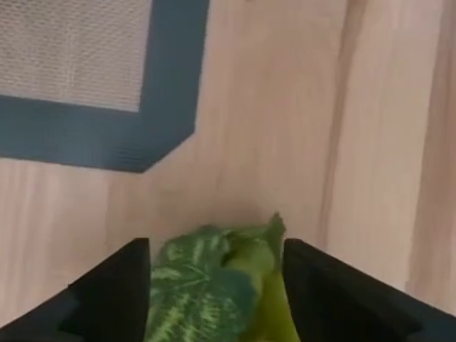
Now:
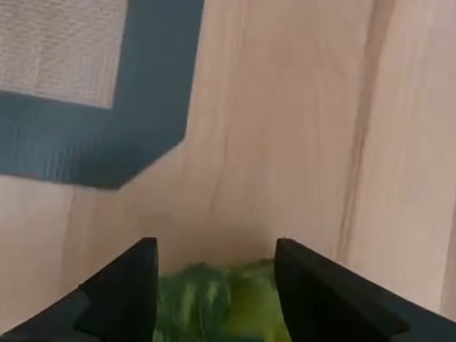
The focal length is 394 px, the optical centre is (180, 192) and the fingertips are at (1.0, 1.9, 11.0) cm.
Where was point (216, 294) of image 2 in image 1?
[217, 244]
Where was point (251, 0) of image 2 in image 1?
[244, 21]
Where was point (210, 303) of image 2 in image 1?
[212, 250]
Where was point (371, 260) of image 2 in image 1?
[349, 222]
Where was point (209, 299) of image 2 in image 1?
[212, 247]
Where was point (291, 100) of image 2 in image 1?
[278, 100]
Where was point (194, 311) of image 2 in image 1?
[201, 256]
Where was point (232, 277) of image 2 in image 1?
[231, 234]
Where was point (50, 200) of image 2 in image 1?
[94, 181]
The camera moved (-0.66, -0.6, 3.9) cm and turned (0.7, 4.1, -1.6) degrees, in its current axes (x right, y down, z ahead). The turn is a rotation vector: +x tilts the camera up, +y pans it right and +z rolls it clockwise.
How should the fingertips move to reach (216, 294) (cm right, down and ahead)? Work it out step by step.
In image 1: (217, 244)
Lens distortion: small
Without the rotation = (217, 244) rotated by (-0.7, -4.1, 1.6) degrees = (187, 249)
Parallax in y = 249 - 294 = -45 px
Pixels from centre = 249 - 192 = 57 px
Depth = (focal length * move down - pixels from centre * move ahead) / parallax = (394 * (-0.6) - 57 * 3.9) / (-45) = (-236.4 - 222.3) / (-45) = -458.7 / (-45) = 10.2 cm
Right of the camera = (x - centre x) * depth / focal length = (216 - 180) * 10.2 / 394 = 0.9 cm
Down from the camera = (y - centre y) * depth / focal length = (294 - 192) * 10.2 / 394 = 2.6 cm
Offset = (right, down, depth) - fingertips = (0.9, 2.6, 10.2) - (1.0, 1.9, 11.0) = (-0.1, 0.7, -0.8) cm
Between the fingers? yes
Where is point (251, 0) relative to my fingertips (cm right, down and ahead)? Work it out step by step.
In image 1: (244, 21)
Lens distortion: small
Without the rotation = (244, 21) rotated by (-0.7, -4.1, 1.6) degrees = (220, 30)
Parallax in x = 220 - 251 = -31 px
Pixels from centre = 220 - 180 = 40 px
Depth = (focal length * move right - pixels from centre * move ahead) / parallax = (394 * (-0.66) - 40 * 3.9) / (-31) = (-260.04 - 156) / (-31) = -416.04 / (-31) = 13.4 cm
Right of the camera = (x - centre x) * depth / focal length = (251 - 180) * 13.4 / 394 = 2.4 cm
Down from the camera = (y - centre y) * depth / focal length = (0 - 192) * 13.4 / 394 = -6.5 cm
Offset = (right, down, depth) - fingertips = (2.4, -6.5, 13.4) - (1.0, 1.9, 11.0) = (1.4, -8.4, 2.4) cm
Between the fingers? no
